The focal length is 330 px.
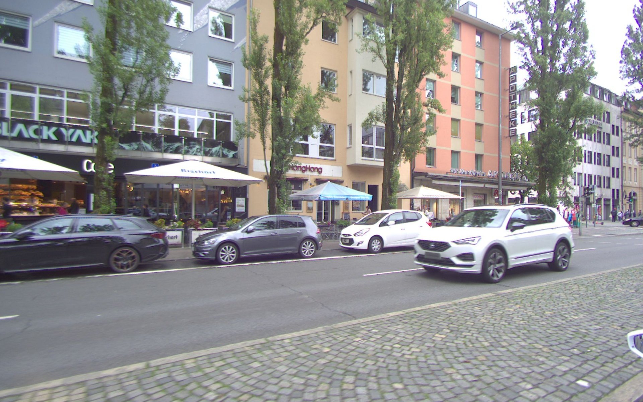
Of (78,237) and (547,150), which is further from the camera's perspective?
(547,150)

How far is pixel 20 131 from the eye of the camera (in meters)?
14.5

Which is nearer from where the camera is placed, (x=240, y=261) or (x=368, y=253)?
(x=240, y=261)

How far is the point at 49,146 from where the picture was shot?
15.0 meters

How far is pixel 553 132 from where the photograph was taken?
26.8m

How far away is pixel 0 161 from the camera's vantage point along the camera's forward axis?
1073 cm

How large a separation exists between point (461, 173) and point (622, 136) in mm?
37746

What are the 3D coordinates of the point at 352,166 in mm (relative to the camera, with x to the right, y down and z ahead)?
(2177, -2708, 24936)

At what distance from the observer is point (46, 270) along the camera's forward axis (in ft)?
27.1

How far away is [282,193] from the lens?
1608cm

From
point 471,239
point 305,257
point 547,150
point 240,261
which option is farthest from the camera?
point 547,150

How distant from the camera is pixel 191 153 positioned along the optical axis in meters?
18.0

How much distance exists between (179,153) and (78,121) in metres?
7.21

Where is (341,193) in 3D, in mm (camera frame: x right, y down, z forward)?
(887, -473, 16917)

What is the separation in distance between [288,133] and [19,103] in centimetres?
1772

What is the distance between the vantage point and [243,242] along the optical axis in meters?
9.83

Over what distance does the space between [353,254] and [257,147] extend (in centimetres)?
1261

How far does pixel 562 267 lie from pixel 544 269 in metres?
0.88

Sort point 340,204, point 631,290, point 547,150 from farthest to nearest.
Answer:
point 547,150 → point 340,204 → point 631,290

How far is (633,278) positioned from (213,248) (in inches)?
379

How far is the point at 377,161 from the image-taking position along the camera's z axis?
2459 cm

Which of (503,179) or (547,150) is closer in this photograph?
(547,150)

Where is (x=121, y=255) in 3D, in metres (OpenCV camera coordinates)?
(-5.11, 1.25, 8.32)
